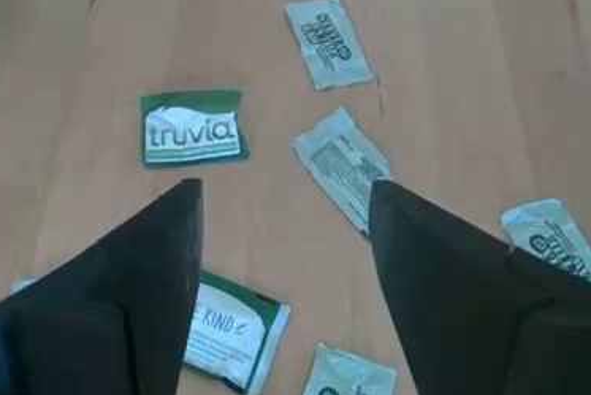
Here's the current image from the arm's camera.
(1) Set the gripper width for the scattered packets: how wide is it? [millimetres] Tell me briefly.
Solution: The scattered packets: about 50 millimeters.
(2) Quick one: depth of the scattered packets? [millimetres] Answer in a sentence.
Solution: It's roughly 257 millimeters from the lens.
